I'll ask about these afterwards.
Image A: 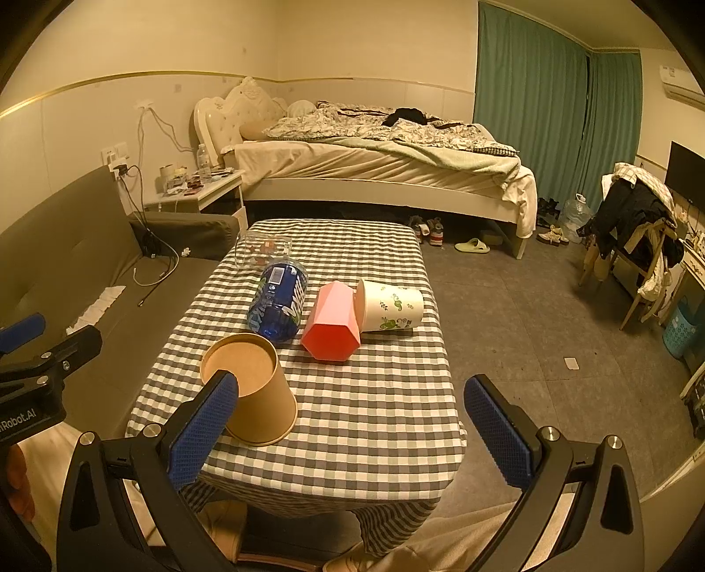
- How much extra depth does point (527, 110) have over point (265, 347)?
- 179.1 cm farther.
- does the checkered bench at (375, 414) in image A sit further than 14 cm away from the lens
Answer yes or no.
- Yes
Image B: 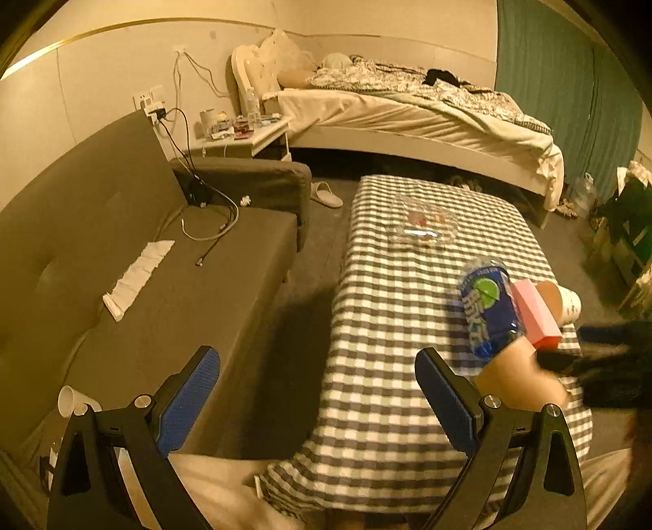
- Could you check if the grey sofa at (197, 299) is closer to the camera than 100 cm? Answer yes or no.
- Yes
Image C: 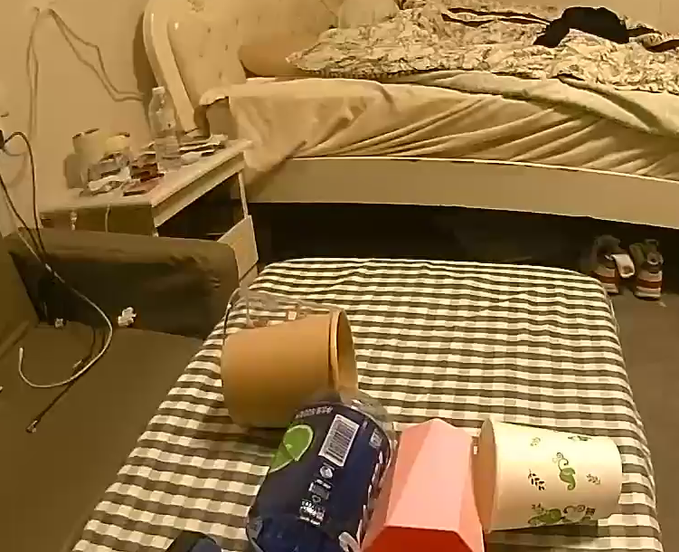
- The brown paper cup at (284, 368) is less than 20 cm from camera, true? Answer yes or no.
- No
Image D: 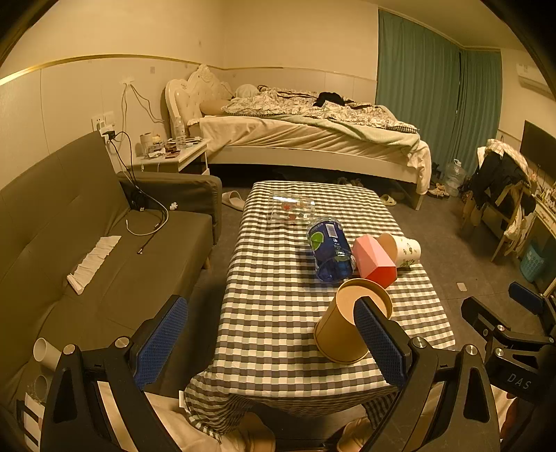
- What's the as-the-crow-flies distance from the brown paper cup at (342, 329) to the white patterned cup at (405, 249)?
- They're about 22.5 cm apart.
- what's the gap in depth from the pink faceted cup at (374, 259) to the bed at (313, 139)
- It's 107.1 cm farther away.
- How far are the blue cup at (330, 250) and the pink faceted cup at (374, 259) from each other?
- I get 7.5 cm.
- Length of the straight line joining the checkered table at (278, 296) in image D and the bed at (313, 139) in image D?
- Around 135.2 cm, point to point.
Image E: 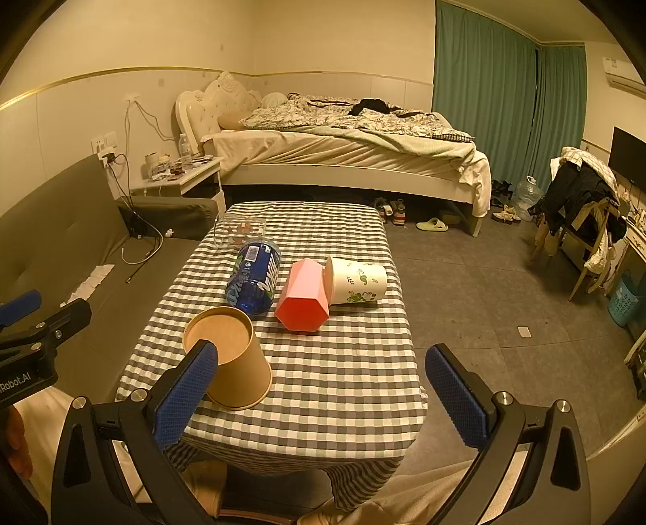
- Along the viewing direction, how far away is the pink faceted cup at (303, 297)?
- 29.6 cm from the camera.
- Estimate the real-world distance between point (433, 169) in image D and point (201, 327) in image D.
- Estimated: 353.4 cm.
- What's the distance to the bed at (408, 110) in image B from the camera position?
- Close to 106.3 cm.
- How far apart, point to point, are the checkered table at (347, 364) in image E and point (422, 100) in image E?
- Straight line: 304.5 cm.
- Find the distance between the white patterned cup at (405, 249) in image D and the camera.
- About 33.6 cm.
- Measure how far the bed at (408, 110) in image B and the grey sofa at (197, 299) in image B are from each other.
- I'd say 133.3 cm.
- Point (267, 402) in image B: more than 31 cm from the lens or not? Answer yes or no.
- Yes
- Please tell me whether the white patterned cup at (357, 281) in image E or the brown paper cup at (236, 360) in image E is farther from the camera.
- That's the white patterned cup.
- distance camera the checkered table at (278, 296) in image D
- Estimated at 32.9 cm.
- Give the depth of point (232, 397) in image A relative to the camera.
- Close to 10.0 cm.
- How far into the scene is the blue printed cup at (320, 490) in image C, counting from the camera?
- Looks like 28.8 cm.
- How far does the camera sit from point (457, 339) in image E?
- It's about 90.4 cm away.
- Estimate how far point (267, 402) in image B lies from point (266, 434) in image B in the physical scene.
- It's about 10.4 cm.
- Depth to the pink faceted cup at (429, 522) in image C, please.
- Depth: 26.1 cm.
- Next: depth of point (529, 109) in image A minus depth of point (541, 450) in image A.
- About 196.5 cm further away.
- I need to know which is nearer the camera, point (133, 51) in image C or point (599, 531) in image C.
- point (599, 531) in image C
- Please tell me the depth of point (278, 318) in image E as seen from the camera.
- About 31.4 cm.
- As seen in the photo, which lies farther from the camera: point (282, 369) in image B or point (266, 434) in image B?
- Point (282, 369) in image B is further.
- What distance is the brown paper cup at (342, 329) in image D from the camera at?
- 20.9 cm from the camera.
